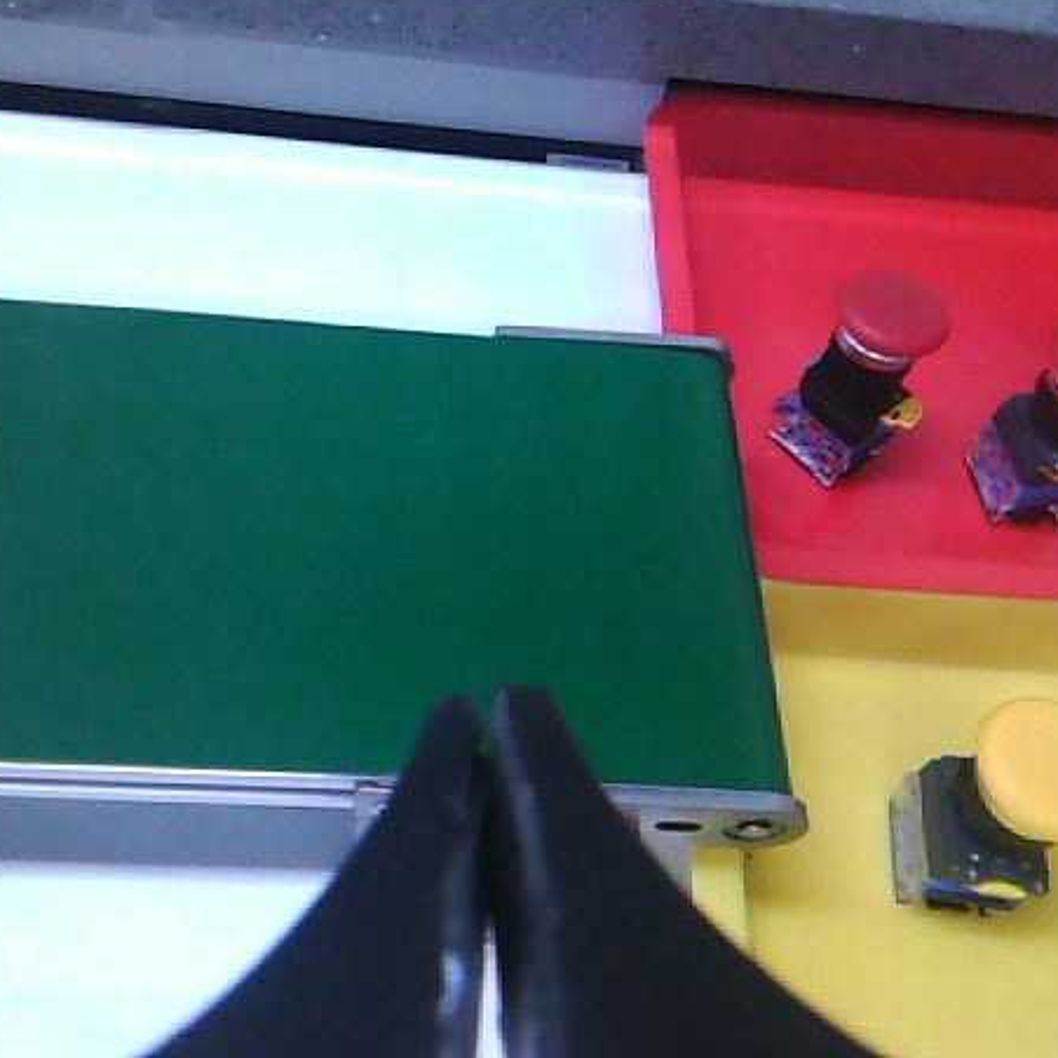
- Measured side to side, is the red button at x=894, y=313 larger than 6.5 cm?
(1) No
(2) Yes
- (1)
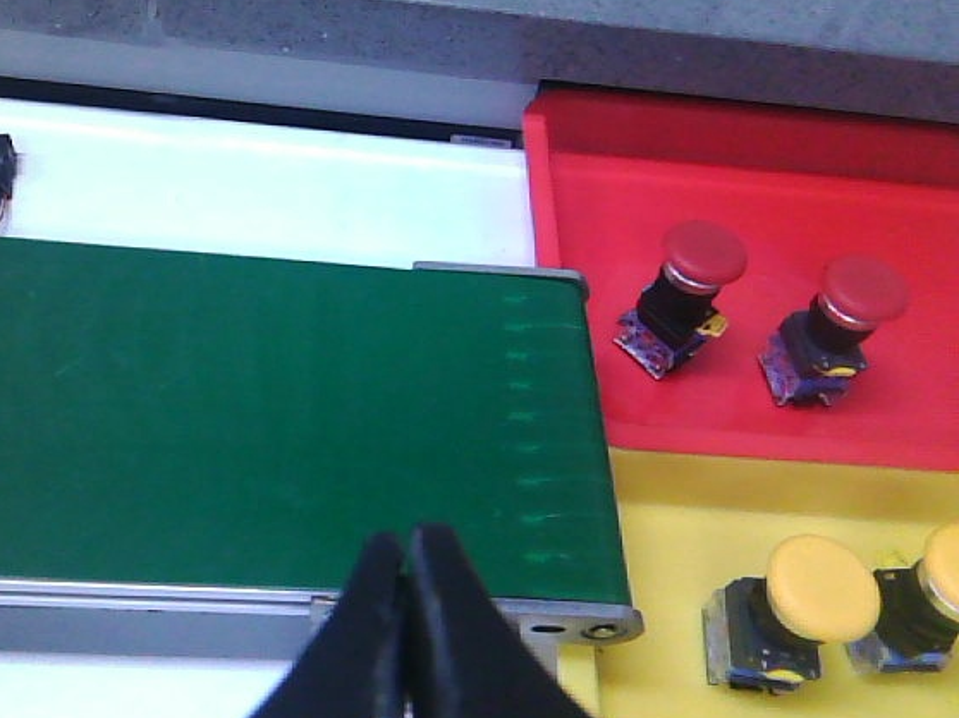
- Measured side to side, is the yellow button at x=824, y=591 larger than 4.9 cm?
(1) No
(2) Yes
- (1)
